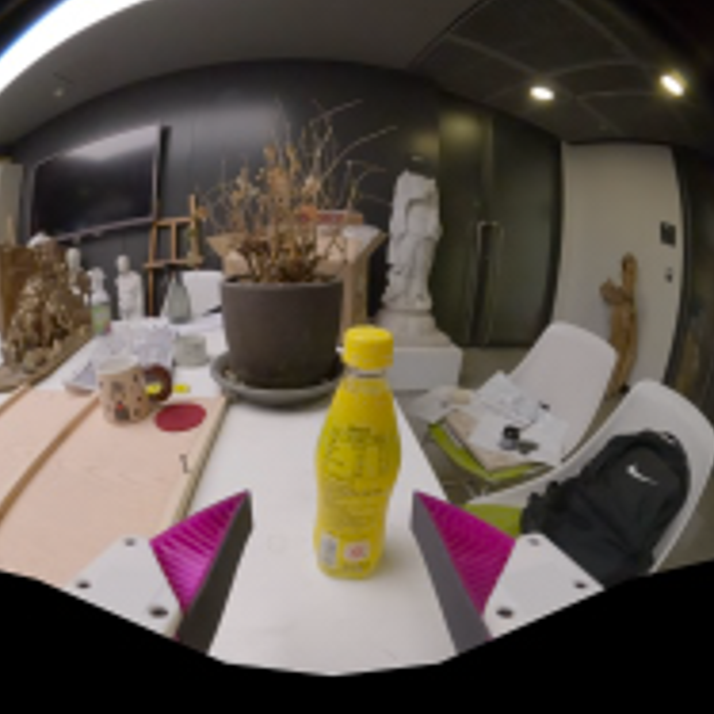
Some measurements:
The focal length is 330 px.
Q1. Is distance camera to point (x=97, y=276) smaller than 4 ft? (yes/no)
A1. Yes.

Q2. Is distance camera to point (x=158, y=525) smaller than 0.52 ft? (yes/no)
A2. No.

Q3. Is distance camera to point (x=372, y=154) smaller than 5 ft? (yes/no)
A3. No.

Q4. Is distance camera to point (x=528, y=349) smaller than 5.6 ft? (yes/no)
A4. No.

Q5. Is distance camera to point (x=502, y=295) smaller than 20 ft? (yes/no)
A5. Yes.

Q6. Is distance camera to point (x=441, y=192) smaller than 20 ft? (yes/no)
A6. Yes.

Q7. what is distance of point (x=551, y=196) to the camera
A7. 10 ft.

